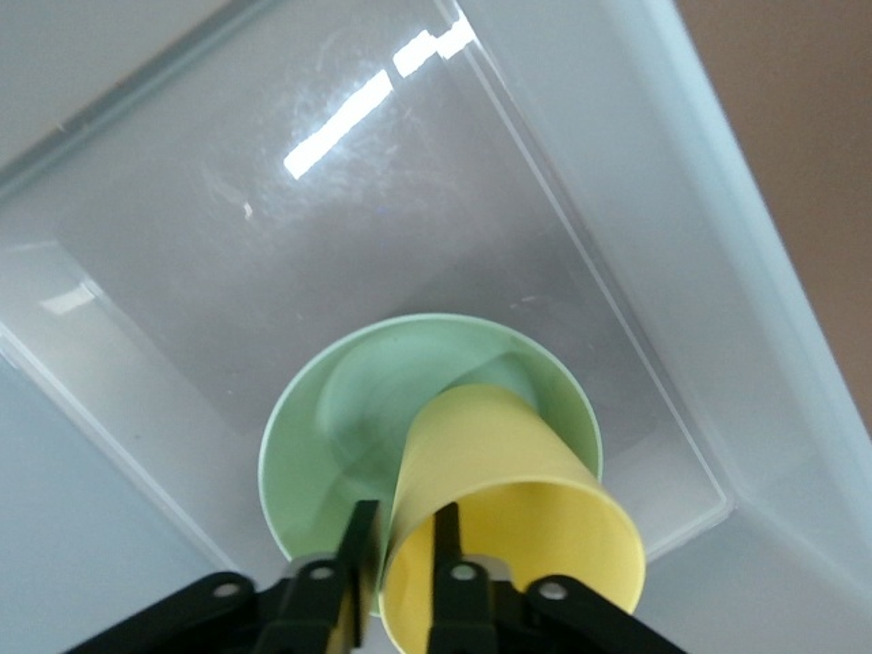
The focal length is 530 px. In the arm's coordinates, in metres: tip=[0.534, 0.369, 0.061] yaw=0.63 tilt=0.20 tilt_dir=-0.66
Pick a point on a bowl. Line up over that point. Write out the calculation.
Bowl: at (342, 424)
Where the gripper would land: (406, 465)
Offset right in the picture ≈ -0.027 m
Offset up in the picture ≈ 0.006 m
Picture right, in the arm's axes = (cos(yaw), sin(yaw)) = (cos(0.63), sin(0.63)) = (0.808, 0.589)
Picture up, in the arm's axes = (-sin(yaw), cos(yaw)) = (-0.589, 0.808)
Move = offset right × picture right + offset up × picture up = -0.027 × (0.808, 0.589) + 0.006 × (-0.589, 0.808) = (-0.025, -0.011) m
Target = tip + move = (0.534, 0.369) + (-0.025, -0.011) = (0.509, 0.358) m
Distance to move = √((-0.025)² + (-0.011)²) = 0.027 m
Already lined up (within 0.02 m)? 0.027 ≥ 0.02, so no
